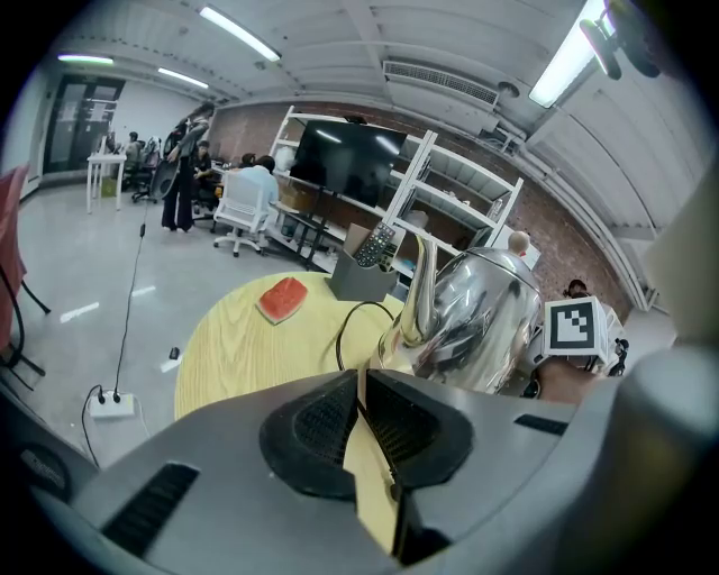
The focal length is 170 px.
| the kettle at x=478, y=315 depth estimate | 14.7 centimetres |
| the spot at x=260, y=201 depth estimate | 152.1 centimetres |
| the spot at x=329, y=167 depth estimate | 149.5 centimetres |
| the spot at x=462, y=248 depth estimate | 174.3 centimetres |
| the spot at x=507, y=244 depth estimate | 135.3 centimetres |
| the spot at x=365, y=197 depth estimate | 141.4 centimetres |
